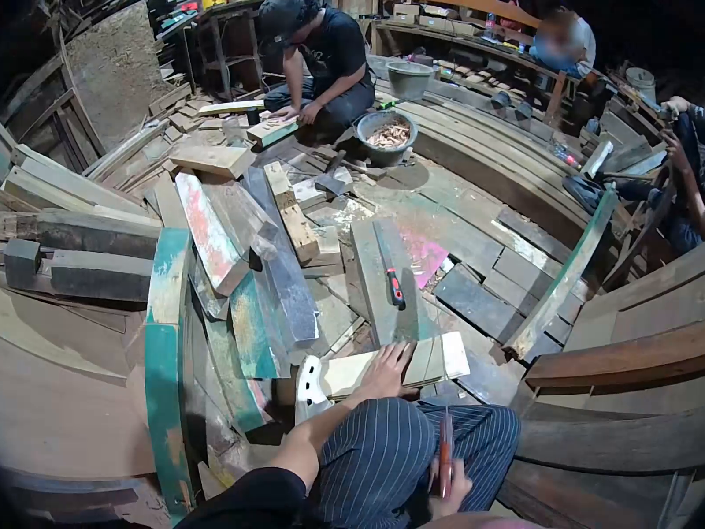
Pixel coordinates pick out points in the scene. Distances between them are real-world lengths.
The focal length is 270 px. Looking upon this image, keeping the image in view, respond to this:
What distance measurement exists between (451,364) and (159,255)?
2.629 feet

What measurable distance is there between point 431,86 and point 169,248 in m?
1.926

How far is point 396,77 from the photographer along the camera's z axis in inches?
48.95

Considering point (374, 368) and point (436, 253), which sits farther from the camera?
point (436, 253)

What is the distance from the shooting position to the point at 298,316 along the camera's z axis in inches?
23.50

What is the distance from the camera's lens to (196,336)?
2.387 feet

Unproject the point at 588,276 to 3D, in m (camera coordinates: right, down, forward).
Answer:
(0.965, 0.053, 0.796)

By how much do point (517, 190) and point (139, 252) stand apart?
151.3cm

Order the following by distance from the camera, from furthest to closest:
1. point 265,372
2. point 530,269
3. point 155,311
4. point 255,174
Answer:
point 255,174, point 530,269, point 155,311, point 265,372

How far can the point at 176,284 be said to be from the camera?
0.616m

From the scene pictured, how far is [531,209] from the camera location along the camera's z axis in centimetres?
98.1

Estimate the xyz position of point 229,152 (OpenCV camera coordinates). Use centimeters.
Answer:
(-40.5, -36.5, 76.6)

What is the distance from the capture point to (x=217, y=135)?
1343 millimetres

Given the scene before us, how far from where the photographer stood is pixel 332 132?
122.4cm

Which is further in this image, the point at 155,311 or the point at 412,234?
the point at 412,234

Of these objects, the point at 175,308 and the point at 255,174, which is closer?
the point at 175,308

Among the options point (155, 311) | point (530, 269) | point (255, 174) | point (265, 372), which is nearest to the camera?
point (265, 372)

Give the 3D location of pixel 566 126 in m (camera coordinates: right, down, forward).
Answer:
(1.518, -0.988, 1.290)

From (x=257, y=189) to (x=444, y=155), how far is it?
0.800 m

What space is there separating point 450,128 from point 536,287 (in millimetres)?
831

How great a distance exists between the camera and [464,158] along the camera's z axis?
3.447 feet

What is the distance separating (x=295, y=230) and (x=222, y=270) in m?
0.260

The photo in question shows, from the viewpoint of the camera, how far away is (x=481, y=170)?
1.045 meters
